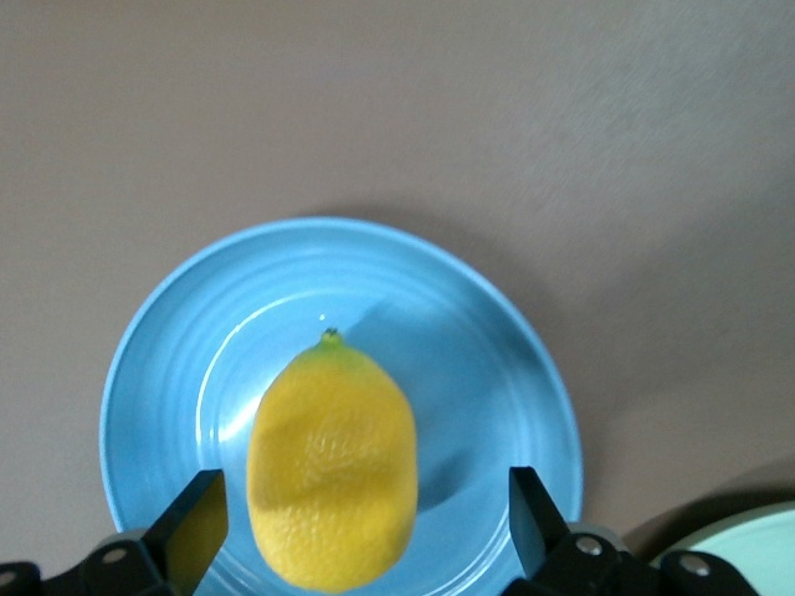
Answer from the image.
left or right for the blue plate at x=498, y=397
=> Right.
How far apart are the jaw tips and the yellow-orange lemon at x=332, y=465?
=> 25 mm.
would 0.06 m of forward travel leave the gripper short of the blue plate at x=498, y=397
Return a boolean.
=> False
